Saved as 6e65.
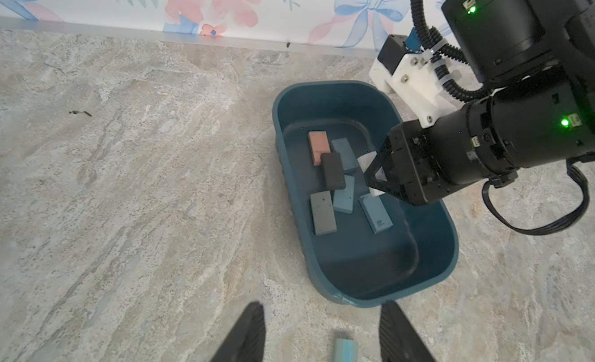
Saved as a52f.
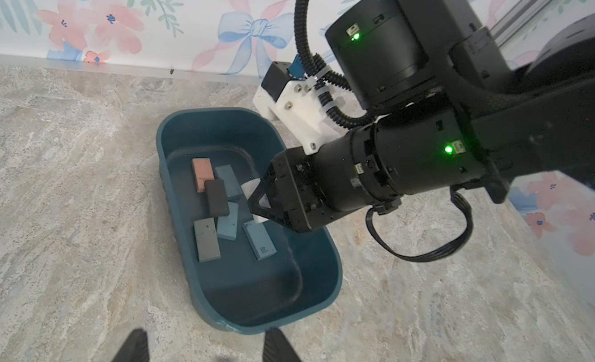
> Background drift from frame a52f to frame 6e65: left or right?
right
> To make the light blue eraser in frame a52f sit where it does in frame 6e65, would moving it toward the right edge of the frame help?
yes
